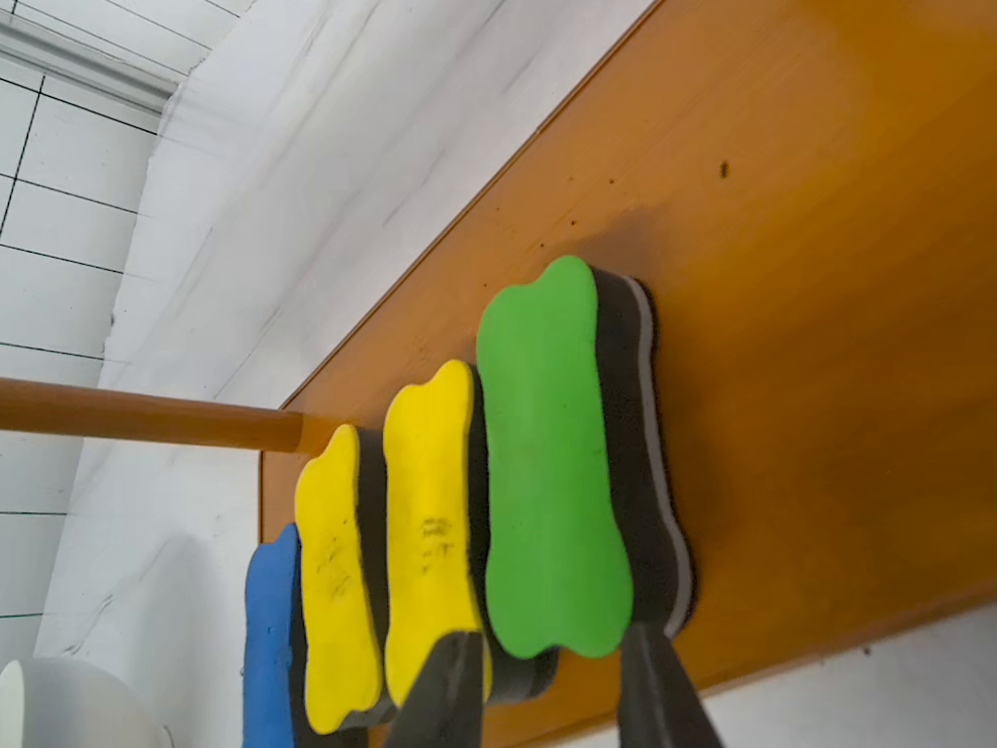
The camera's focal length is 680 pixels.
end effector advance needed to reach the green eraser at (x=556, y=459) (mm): 44
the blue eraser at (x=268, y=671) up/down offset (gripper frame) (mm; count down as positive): 99
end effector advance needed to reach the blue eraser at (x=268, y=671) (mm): 68
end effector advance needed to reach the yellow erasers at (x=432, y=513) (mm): 58
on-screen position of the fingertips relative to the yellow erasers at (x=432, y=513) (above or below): below
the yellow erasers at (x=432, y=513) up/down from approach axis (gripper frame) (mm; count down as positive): 30
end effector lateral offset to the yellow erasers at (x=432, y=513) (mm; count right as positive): -29
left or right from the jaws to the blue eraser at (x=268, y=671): left
